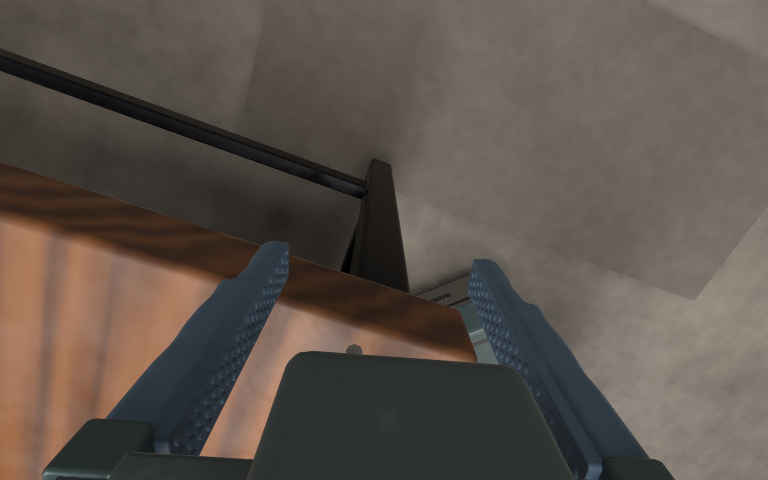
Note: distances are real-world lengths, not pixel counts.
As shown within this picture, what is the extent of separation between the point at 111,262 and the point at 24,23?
1133mm

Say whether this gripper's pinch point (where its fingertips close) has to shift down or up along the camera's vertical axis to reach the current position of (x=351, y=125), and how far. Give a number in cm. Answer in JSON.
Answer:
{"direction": "up", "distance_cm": 32.0}

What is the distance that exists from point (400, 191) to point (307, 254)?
348mm

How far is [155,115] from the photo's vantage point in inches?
29.10

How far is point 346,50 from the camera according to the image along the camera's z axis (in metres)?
0.94

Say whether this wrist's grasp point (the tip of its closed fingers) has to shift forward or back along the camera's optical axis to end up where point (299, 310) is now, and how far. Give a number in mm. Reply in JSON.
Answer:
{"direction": "forward", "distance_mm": 79}

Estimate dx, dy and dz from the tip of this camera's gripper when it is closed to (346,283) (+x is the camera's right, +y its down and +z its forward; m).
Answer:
(-0.028, 0.022, 0.124)

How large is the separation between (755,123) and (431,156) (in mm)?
879

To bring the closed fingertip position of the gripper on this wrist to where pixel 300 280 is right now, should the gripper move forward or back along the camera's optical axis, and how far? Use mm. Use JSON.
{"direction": "forward", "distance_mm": 104}

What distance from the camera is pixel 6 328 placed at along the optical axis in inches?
9.80

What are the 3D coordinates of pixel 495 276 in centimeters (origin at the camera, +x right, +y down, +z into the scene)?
(4.4, 1.5, 15.0)

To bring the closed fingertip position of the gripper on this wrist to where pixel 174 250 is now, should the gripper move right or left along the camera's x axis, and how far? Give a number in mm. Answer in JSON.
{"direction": "left", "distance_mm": 138}

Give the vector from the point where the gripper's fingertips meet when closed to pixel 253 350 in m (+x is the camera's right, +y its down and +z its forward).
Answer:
(-0.088, 0.064, 0.089)

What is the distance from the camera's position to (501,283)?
145 millimetres

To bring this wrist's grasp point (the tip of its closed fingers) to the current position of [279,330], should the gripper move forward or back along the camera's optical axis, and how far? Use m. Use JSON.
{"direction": "forward", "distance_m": 0.084}

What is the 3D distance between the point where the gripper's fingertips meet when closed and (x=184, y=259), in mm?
149

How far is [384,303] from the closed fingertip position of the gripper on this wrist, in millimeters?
123

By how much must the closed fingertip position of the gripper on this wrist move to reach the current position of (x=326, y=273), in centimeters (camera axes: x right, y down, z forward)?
(-4.4, 1.4, 12.7)

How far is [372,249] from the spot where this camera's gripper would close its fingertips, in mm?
284

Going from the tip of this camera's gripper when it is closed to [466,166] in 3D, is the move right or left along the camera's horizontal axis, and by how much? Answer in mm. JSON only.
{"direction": "right", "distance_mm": 233}
